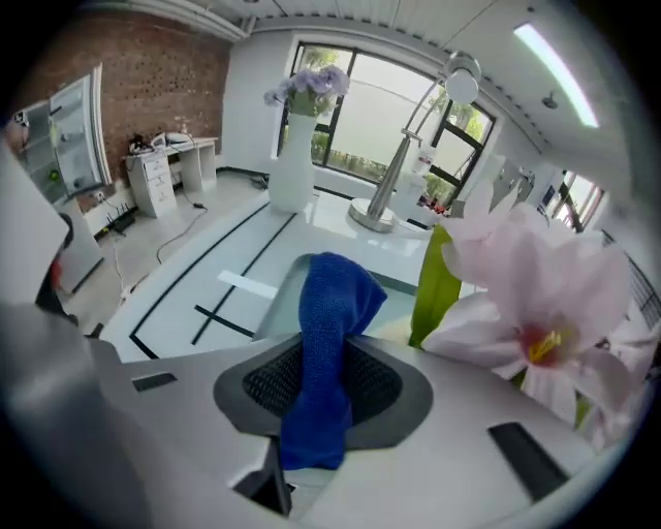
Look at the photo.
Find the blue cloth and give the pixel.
(328, 310)
